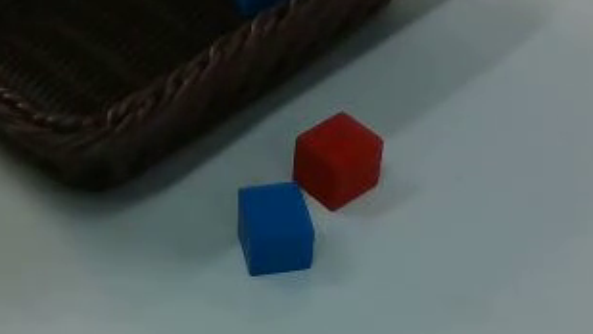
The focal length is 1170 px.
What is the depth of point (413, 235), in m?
0.539
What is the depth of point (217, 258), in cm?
53.1
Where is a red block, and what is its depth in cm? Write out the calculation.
Location: (340, 158)
Endpoints: (309, 131), (369, 191)
Size in the image = √((369 − 309)² + (191 − 131)²) = 85 px
Actual size ≈ 4.2 cm
Distance from the camera = focal length × actual size / size in the image = 1170 × 4.2 / 85 = 57.8 cm
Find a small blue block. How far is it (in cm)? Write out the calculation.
Location: (275, 227)
Endpoints: (270, 183), (280, 272)
Size in the image = √((280 − 270)² + (272 − 183)²) = 90 px
Actual size ≈ 4.0 cm
Distance from the camera = focal length × actual size / size in the image = 1170 × 4.0 / 90 = 52.0 cm
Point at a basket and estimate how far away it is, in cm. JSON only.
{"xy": [85, 139], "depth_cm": 49.3}
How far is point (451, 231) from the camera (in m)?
0.541
